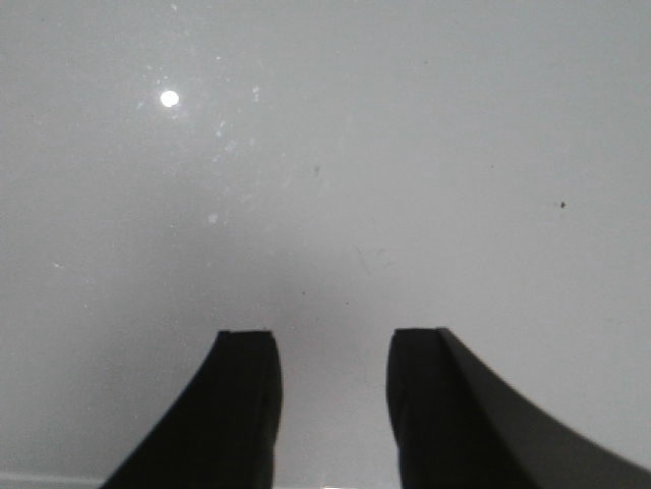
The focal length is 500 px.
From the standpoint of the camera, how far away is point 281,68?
0.323 m

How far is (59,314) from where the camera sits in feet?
0.888

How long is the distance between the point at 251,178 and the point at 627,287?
0.230 metres

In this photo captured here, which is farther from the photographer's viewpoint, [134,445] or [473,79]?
[473,79]

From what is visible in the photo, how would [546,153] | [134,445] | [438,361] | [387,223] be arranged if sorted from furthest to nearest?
[546,153]
[387,223]
[134,445]
[438,361]

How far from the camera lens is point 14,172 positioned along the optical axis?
0.956 ft

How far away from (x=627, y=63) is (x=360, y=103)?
18.6 cm

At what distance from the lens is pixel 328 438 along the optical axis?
0.858 ft

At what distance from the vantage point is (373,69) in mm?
327

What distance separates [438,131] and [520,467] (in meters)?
0.274

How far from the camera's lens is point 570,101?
0.330 meters

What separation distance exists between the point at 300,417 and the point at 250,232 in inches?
4.12

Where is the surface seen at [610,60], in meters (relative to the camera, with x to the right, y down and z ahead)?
(0.195, -0.116, 0.342)

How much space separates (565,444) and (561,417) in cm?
23.6

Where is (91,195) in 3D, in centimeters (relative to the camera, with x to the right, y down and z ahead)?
(-13.3, -2.2, 29.1)

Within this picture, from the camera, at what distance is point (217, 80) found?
317 millimetres

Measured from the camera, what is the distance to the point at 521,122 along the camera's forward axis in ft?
1.059

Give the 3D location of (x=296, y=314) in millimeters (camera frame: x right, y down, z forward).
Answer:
(-14, 45, 278)

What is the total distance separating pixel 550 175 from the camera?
12.33 inches

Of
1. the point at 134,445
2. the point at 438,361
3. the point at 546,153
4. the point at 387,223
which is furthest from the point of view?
the point at 546,153

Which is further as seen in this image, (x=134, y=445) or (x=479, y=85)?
(x=479, y=85)

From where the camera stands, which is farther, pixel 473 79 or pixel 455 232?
pixel 473 79

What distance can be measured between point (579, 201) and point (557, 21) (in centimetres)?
13.2
